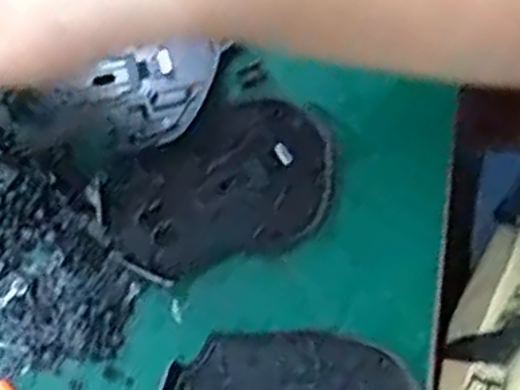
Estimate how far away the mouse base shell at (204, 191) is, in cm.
38.4
